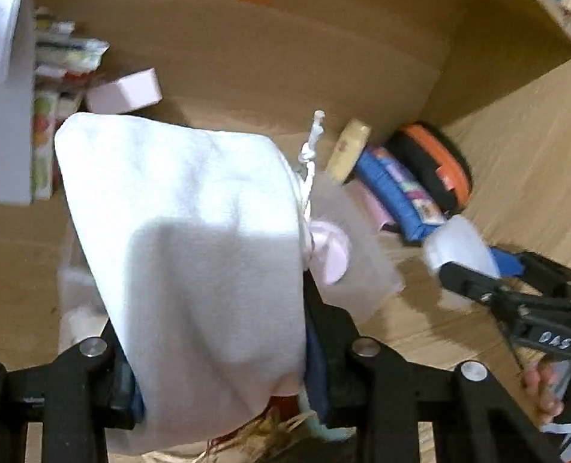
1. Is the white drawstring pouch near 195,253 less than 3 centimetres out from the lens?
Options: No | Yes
No
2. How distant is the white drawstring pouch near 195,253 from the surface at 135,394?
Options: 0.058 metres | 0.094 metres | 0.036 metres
0.036 metres
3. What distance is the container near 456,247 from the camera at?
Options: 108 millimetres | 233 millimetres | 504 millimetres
233 millimetres
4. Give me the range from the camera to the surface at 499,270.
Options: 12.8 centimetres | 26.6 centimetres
26.6 centimetres
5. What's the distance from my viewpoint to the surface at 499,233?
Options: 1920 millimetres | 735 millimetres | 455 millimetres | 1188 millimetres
455 millimetres
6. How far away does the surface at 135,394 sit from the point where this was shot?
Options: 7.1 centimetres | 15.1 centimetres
7.1 centimetres
